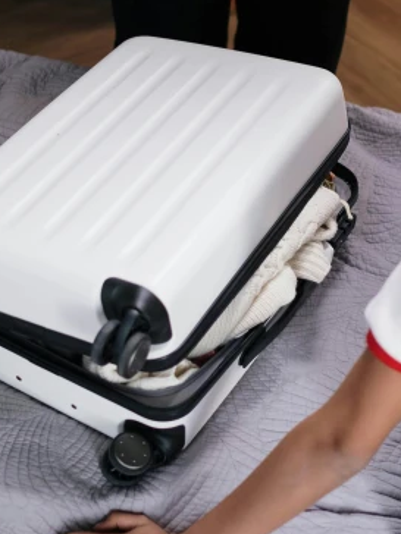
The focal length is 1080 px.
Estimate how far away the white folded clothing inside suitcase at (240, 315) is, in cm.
117.5
